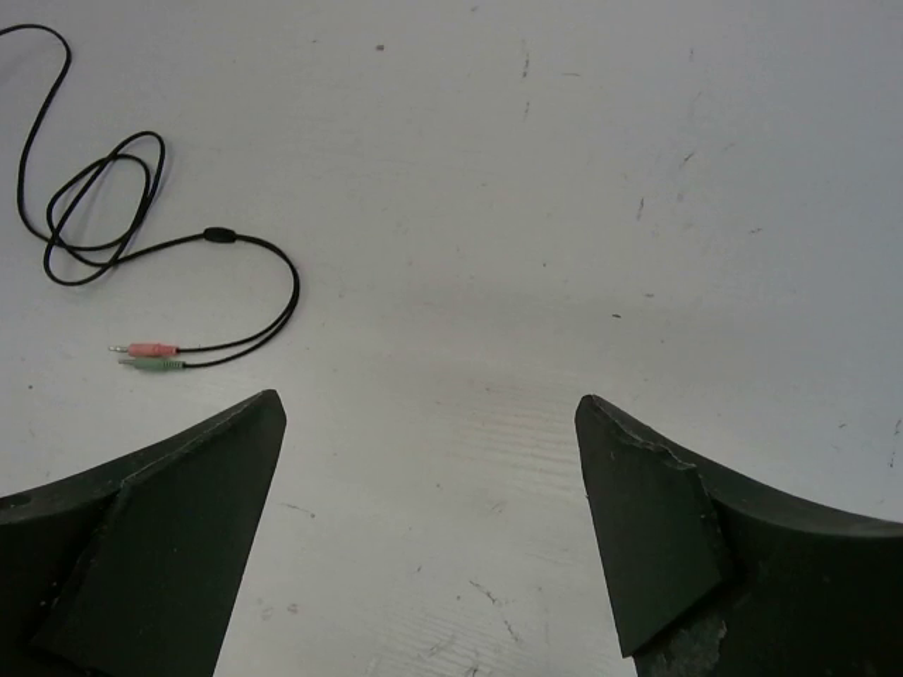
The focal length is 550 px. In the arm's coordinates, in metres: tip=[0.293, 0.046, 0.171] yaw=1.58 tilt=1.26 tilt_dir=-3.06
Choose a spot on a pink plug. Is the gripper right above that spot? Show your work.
Pink plug: at (136, 349)
Where the gripper would land: (497, 482)
Error right in the picture ~ -0.230 m
Error up in the picture ~ 0.085 m
Picture right, in the arm's axes = (cos(yaw), sin(yaw)) = (cos(1.58), sin(1.58)) = (-0.009, 1.000)
Picture up, in the arm's axes = (-sin(yaw), cos(yaw)) = (-1.000, -0.009)
Move = error right * picture right + error up * picture up = -0.230 * (-0.009, 1.000) + 0.085 * (-1.000, -0.009) = (-0.083, -0.231) m
Target = tip + move = (0.293, 0.046) + (-0.083, -0.231) = (0.210, -0.185) m
Distance to move = sqrt((-0.083)**2 + (-0.231)**2) = 0.245 m
Lined up (within 0.02 m)? 0.245 >= 0.02, so no
